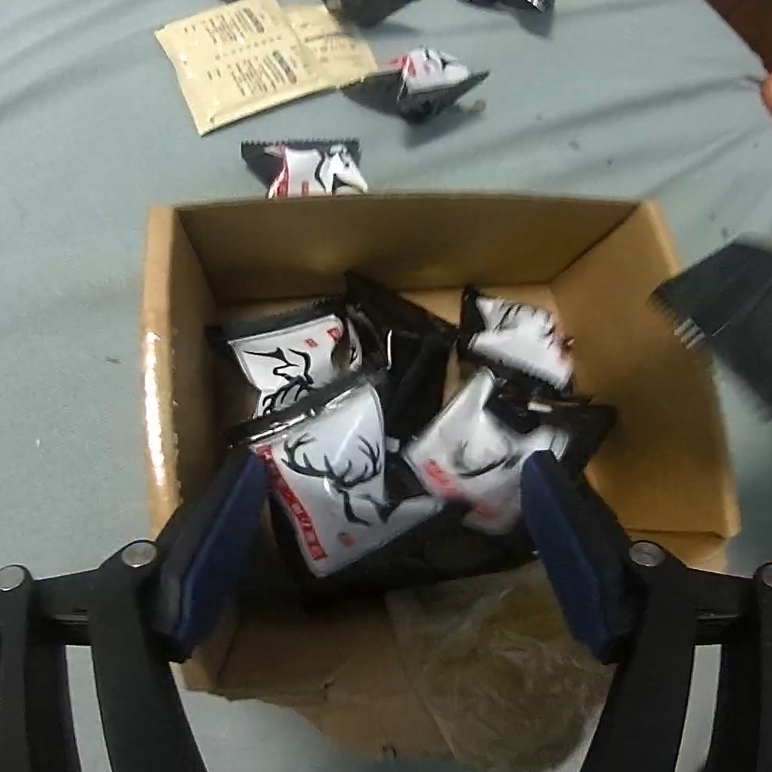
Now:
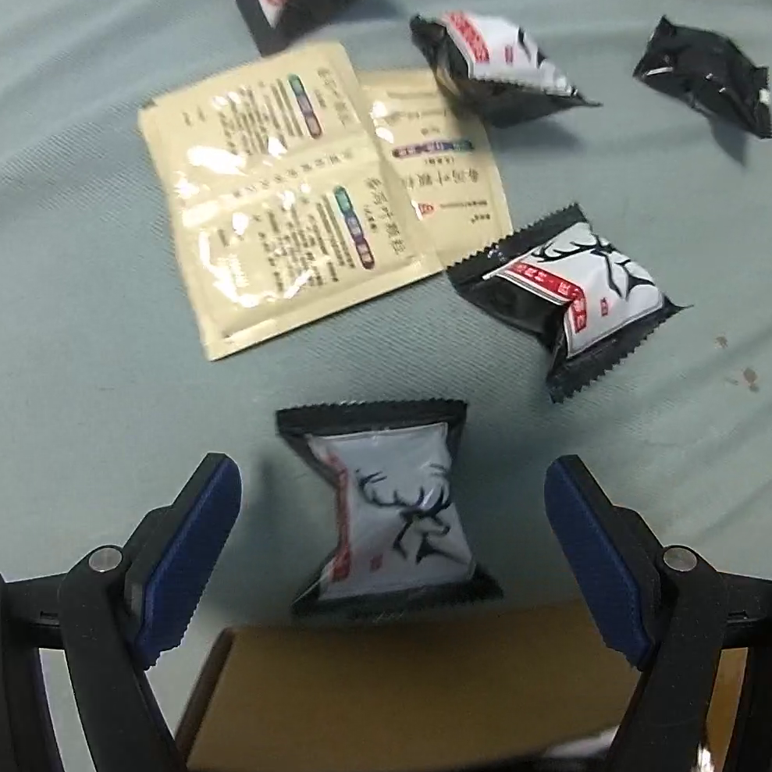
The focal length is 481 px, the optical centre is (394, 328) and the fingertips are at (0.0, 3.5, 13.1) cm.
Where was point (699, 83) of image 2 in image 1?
out of view
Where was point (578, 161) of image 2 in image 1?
[417, 38]
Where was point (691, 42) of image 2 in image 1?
out of view
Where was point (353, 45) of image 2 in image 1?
out of view
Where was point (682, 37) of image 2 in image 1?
out of view
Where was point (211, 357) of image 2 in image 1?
[201, 132]
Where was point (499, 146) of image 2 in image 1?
[367, 34]
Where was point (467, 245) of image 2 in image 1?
[350, 75]
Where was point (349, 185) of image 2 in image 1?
[280, 49]
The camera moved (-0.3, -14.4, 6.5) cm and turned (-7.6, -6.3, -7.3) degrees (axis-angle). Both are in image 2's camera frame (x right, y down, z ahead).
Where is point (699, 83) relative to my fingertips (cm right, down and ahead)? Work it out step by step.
Same point in image 1: out of view, so can't triangulate
Depth ~ 15.9 cm
Right of the camera ~ 13.4 cm
Down from the camera ~ -10.8 cm
From the fingertips = (right, down, depth) - fingertips = (13.4, -10.8, 15.9) - (0.0, 3.5, 13.1) = (13.4, -14.3, 2.8) cm
If I closed now, would that point be between the fingertips? no
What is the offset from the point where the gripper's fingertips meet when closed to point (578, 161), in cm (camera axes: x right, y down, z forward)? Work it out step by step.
Same point in image 1: (417, 38)
Lens distortion: too large to triangulate
Depth ~ 16.2 cm
Right of the camera ~ 6.9 cm
Down from the camera ~ -6.2 cm
From the fingertips = (right, down, depth) - fingertips = (6.9, -6.2, 16.2) - (0.0, 3.5, 13.1) = (6.9, -9.7, 3.1) cm
If I closed now, would that point be between the fingertips? no
